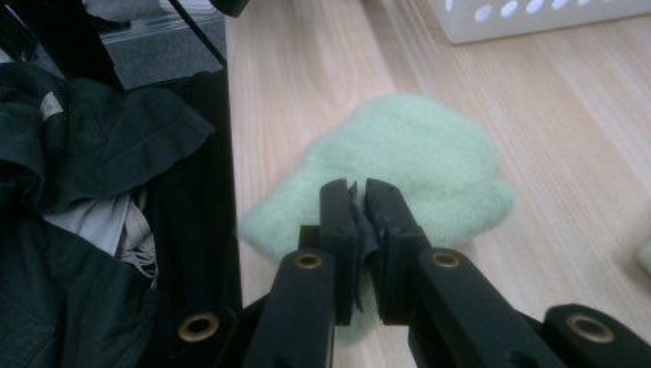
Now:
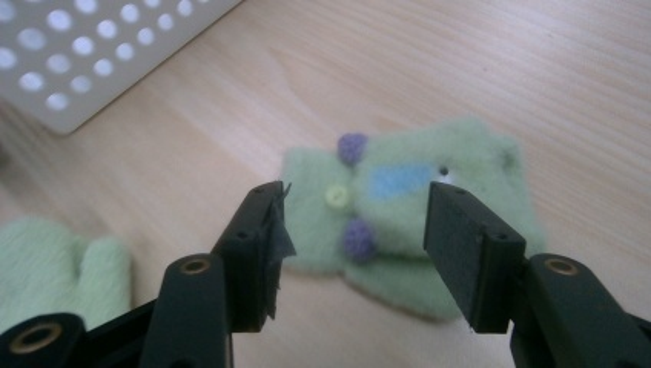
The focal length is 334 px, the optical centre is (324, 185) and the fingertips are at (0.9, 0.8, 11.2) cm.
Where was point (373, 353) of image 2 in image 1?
out of view
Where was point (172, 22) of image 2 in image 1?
out of view
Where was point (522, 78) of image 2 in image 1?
out of view
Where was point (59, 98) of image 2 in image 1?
[485, 11]
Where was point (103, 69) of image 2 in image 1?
[531, 7]
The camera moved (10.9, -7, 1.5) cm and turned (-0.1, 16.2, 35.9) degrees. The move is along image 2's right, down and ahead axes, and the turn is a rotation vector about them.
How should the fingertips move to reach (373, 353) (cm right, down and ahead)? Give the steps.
Same point in image 1: out of view, so can't triangulate
Depth by eye ~ 13.4 cm
Right of the camera = (x - centre x) * depth / focal length = (373 - 324) * 13.4 / 334 = 2.0 cm
Down from the camera = (y - centre y) * depth / focal length = (353 - 185) * 13.4 / 334 = 6.7 cm
Offset = (right, down, depth) - fingertips = (2.0, 6.7, 13.4) - (0.9, 0.8, 11.2) = (1.1, 5.9, 2.2) cm
Between the fingers? no
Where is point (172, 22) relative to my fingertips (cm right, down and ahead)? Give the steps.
Same point in image 1: out of view, so can't triangulate
Depth by eye ~ 20.1 cm
Right of the camera = (x - centre x) * depth / focal length = (172 - 324) * 20.1 / 334 = -9.1 cm
Down from the camera = (y - centre y) * depth / focal length = (22 - 185) * 20.1 / 334 = -9.8 cm
Offset = (right, down, depth) - fingertips = (-9.1, -9.8, 20.1) - (0.9, 0.8, 11.2) = (-10.0, -10.6, 8.9) cm
Between the fingers? no
